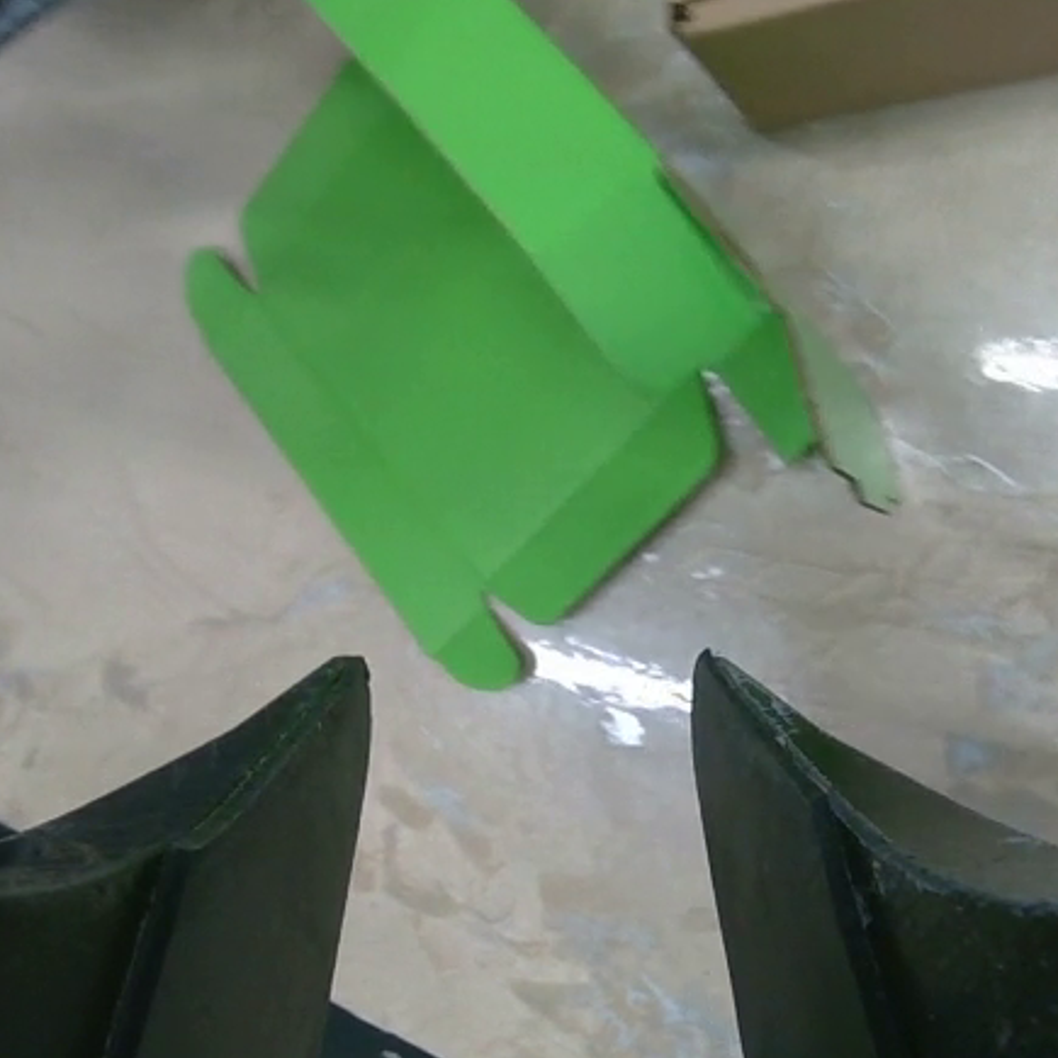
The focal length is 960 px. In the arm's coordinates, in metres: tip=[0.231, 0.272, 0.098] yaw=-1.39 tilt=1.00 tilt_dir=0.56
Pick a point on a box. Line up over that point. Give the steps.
Box: at (803, 42)
Spot straight below the gripper: (711, 646)
Offset right in the picture ≈ 0.034 m
Offset up in the picture ≈ 0.111 m
Picture right, in the arm's axes = (cos(yaw), sin(yaw)) = (cos(-1.39), sin(-1.39)) = (0.180, -0.984)
Picture up, in the arm's axes = (-sin(yaw), cos(yaw)) = (0.984, 0.180)
Move = offset right * picture right + offset up * picture up = 0.034 * (0.180, -0.984) + 0.111 * (0.984, 0.180) = (0.115, -0.013) m
Goal = tip + move = (0.231, 0.272) + (0.115, -0.013) = (0.346, 0.259) m
Length of the move = sqrt(0.115^2 + (-0.013)^2) = 0.116 m
Lined up already (within 0.02 m)? 0.116 >= 0.02, so no
